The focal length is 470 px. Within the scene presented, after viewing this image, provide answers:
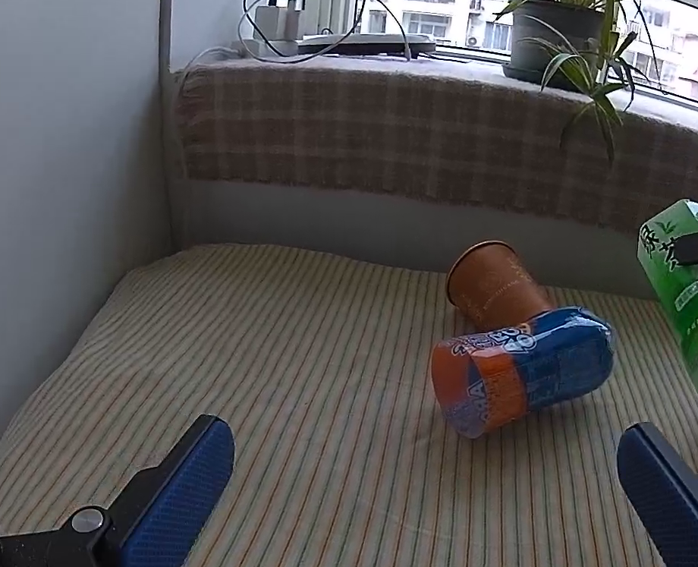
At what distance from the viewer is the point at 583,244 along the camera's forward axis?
475 mm

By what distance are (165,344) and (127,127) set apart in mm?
247

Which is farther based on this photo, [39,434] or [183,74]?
[183,74]

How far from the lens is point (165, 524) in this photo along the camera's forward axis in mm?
76

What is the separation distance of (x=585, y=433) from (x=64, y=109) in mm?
498

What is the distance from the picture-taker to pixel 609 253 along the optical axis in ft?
1.547

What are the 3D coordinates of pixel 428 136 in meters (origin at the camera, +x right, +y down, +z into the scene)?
(0.078, -0.151, 0.458)

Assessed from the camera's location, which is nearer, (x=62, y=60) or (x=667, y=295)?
(x=667, y=295)

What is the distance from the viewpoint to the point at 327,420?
29.7 cm

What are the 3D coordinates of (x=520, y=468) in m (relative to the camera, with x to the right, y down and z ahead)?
(0.104, 0.116, 0.260)

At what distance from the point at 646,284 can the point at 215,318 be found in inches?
18.62

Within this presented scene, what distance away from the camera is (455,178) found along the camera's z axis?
47.3cm

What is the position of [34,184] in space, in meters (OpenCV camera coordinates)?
(-0.270, -0.083, 0.325)

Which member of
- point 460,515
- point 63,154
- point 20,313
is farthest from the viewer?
point 63,154

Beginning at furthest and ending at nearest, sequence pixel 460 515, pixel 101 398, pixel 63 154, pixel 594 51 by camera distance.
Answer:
pixel 594 51 > pixel 63 154 > pixel 101 398 > pixel 460 515

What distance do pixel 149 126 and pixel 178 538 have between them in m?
0.506

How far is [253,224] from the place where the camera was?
0.550 m

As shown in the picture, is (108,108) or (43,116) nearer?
(43,116)

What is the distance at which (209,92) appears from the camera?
481 millimetres

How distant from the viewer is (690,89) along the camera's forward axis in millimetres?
983

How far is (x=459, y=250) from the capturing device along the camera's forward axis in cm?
51.1

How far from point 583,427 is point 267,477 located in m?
0.214

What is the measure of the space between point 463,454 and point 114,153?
429 mm
